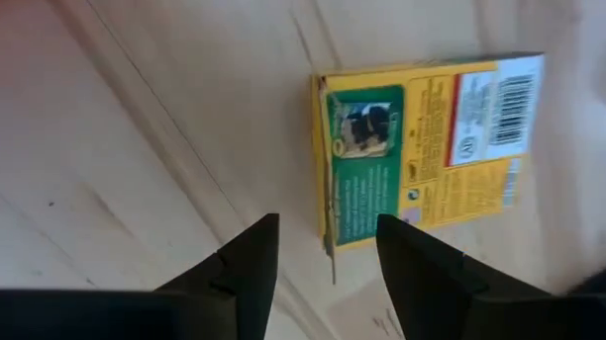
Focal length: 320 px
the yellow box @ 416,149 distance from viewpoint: 5.2 in
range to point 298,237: 5.6 in
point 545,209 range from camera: 7.4 in
